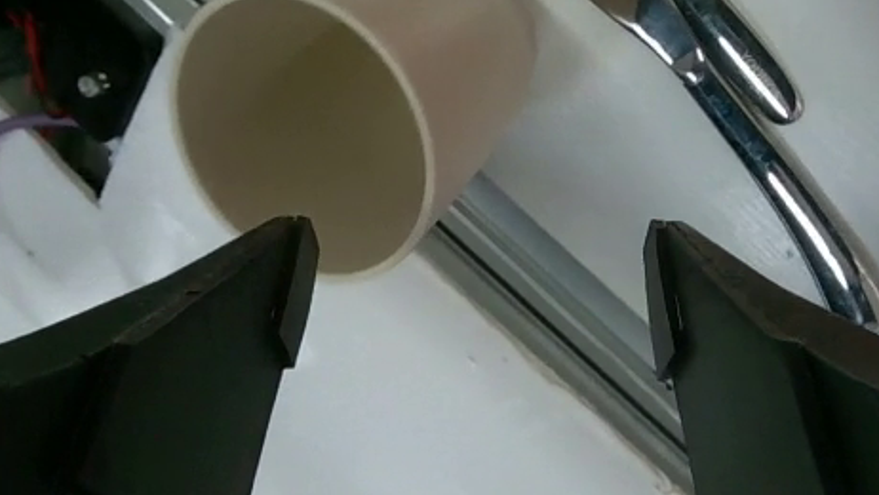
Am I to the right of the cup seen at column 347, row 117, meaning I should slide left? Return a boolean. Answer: True
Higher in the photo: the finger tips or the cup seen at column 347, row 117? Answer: The cup seen at column 347, row 117
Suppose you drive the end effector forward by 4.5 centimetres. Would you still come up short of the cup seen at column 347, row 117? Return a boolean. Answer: True
